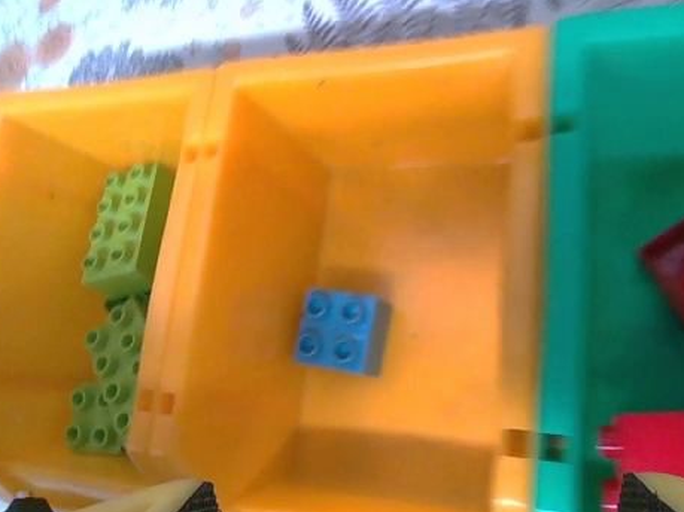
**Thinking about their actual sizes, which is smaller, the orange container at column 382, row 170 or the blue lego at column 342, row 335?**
the blue lego

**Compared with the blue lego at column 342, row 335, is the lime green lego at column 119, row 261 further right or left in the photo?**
left

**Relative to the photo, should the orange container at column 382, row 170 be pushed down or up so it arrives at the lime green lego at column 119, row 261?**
down

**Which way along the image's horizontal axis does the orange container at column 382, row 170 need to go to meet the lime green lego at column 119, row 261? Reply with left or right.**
left

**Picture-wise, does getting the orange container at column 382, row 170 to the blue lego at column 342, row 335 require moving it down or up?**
down

